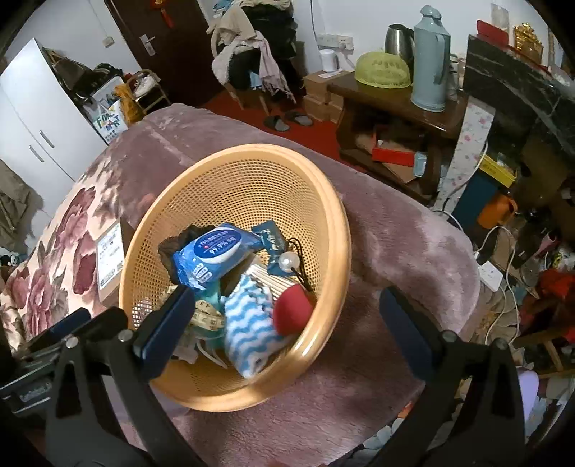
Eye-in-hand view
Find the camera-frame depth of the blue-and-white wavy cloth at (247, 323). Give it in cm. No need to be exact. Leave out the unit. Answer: 19
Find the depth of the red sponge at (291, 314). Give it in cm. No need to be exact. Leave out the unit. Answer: 19
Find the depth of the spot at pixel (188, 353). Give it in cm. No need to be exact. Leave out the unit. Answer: 18
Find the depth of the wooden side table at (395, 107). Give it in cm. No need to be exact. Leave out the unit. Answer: 58
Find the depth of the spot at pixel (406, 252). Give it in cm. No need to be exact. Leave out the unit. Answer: 24
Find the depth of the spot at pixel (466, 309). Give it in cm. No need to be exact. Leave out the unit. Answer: 20
